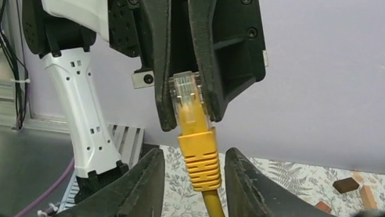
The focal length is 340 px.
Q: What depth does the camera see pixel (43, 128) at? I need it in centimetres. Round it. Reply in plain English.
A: The z-distance from the camera to pixel (43, 128) is 82 cm.
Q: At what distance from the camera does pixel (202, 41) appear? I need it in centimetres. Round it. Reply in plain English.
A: The distance from the camera to pixel (202, 41) is 13 cm.
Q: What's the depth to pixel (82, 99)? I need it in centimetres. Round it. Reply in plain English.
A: Looking through the camera, pixel (82, 99) is about 51 cm away.
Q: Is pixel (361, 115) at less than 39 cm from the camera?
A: no
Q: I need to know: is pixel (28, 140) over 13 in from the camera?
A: yes
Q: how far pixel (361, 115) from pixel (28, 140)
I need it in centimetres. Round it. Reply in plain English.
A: The segment joining pixel (361, 115) and pixel (28, 140) has a length of 81 cm.
